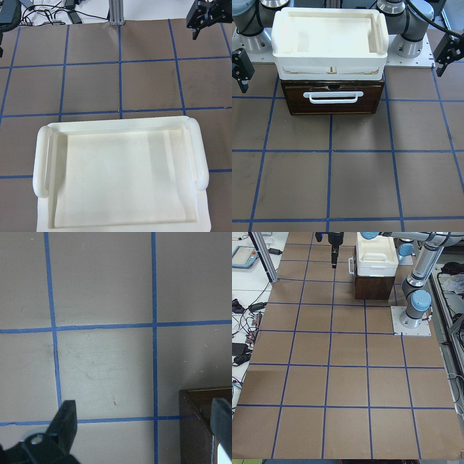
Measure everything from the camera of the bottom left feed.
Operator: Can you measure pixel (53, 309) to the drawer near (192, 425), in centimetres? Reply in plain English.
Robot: The segment joining pixel (53, 309) and the drawer near (192, 425) has a length of 39.9 cm.
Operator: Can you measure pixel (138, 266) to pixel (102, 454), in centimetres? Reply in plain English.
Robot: The segment joining pixel (138, 266) and pixel (102, 454) has a length of 47.8 cm.
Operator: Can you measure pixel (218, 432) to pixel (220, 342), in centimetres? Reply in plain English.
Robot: The segment joining pixel (218, 432) and pixel (220, 342) has a length of 45.2 cm.
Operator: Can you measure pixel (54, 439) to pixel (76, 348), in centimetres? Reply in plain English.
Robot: The segment joining pixel (54, 439) and pixel (76, 348) has a length of 44.6 cm.
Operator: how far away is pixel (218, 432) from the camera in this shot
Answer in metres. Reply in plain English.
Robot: Pixel (218, 432) sits 0.129 m from the camera.
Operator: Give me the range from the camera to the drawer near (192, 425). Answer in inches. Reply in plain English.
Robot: Along the camera's viewing axis, the drawer near (192, 425) is 17.8 in out.
